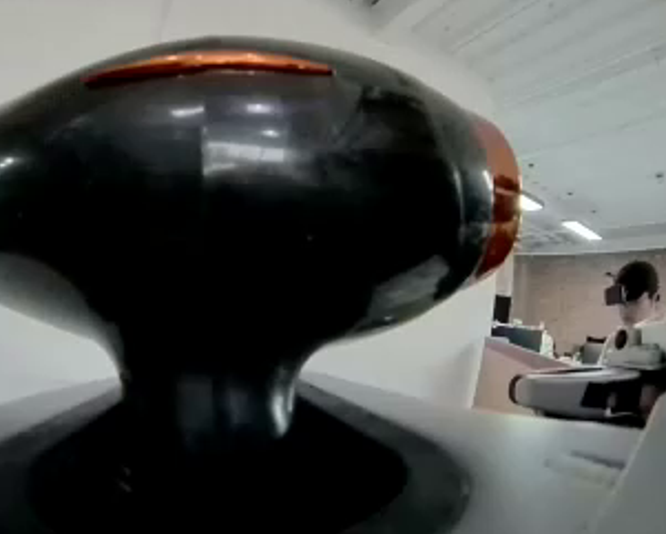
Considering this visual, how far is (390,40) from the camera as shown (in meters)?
1.548

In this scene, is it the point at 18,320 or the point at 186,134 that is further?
the point at 18,320

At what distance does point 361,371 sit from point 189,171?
1438 millimetres

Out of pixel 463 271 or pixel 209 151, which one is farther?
pixel 463 271

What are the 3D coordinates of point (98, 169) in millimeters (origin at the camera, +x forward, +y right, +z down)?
(52, -45, -19)

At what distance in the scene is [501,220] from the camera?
0.308ft

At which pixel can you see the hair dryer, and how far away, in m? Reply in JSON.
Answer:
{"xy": [175, 207], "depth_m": 0.058}

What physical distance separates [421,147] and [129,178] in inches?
2.60

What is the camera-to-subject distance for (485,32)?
162.1 centimetres

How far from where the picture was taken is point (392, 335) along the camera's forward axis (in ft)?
4.947

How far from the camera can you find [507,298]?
225.42 inches

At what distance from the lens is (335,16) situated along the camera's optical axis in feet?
4.438

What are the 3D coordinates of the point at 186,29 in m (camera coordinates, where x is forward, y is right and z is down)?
(0.956, -0.487, -0.877)

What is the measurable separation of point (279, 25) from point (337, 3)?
1.346 feet

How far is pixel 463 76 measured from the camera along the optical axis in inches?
74.82

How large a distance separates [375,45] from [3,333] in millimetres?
1948

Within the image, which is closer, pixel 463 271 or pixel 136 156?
pixel 136 156

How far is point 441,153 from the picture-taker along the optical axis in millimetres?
81
